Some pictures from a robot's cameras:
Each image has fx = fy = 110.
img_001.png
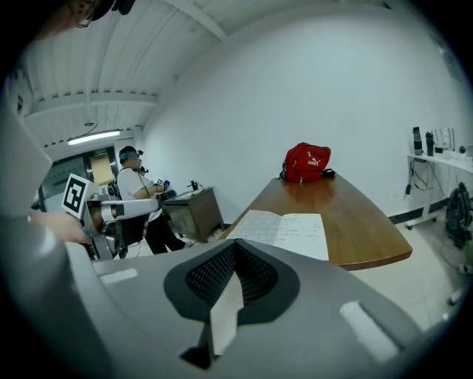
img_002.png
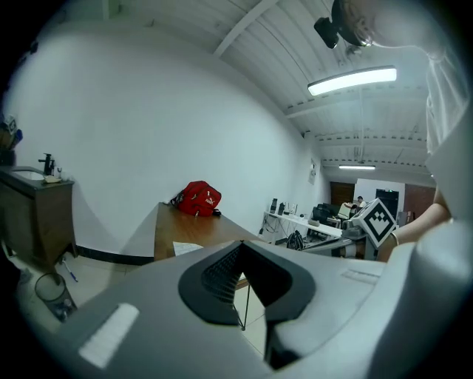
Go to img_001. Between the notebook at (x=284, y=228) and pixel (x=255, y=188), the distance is 95.6 cm.
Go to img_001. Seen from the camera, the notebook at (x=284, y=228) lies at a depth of 35.7 cm.
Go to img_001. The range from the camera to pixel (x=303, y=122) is 85.0 cm.
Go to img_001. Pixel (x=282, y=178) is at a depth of 104.3 cm.
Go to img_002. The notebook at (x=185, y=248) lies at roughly 35.8 cm from the camera.
